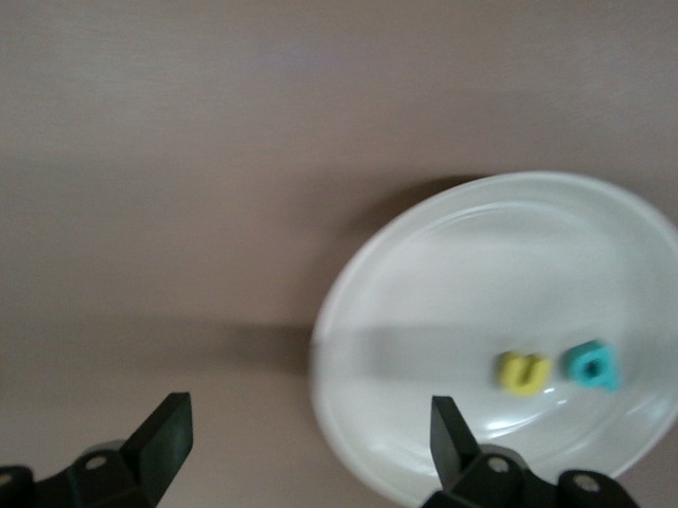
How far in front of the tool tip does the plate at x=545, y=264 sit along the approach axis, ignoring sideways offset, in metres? 0.057 metres.
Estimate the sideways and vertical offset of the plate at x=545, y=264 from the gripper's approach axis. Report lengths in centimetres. 11.9 centimetres right and 4.9 centimetres up.
